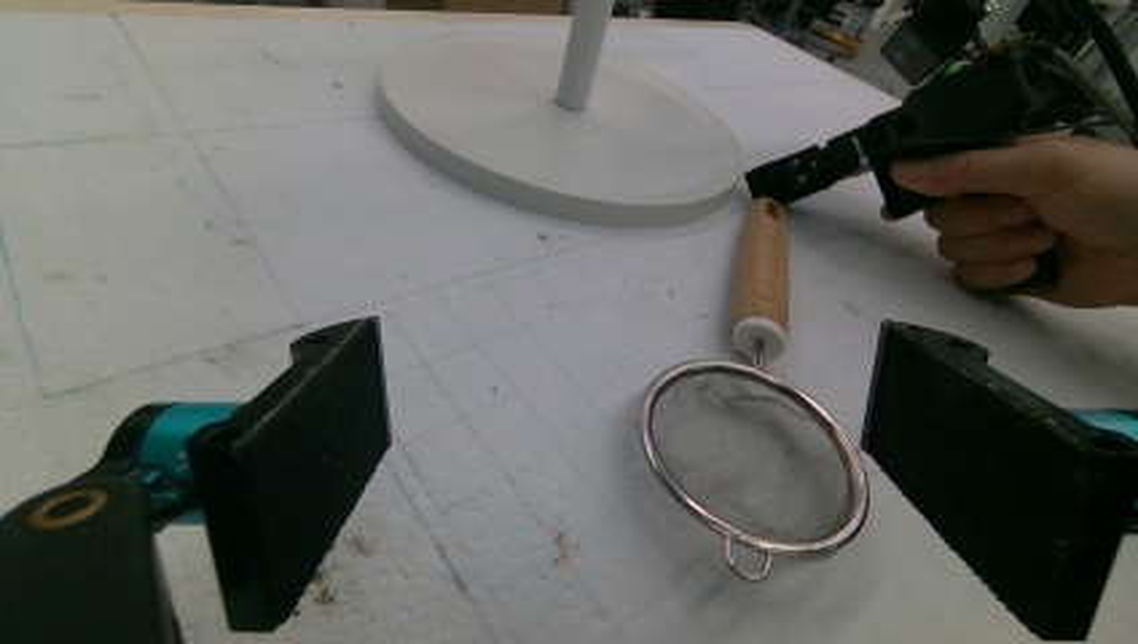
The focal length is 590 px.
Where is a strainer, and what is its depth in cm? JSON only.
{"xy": [750, 454], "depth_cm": 19.1}
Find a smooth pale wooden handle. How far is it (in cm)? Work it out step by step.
Location: (763, 269)
Edges: (731, 280), (790, 280)
Size in pixels = 790 - 731 = 59 px
True size ≈ 2.4 cm
Depth = focal length · true size / size in pixels = 590 · 2.4 / 59 = 24.0 cm
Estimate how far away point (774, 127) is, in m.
0.427
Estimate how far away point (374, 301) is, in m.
0.200
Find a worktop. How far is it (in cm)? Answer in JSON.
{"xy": [202, 242], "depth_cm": 20.1}
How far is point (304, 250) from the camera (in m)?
0.210
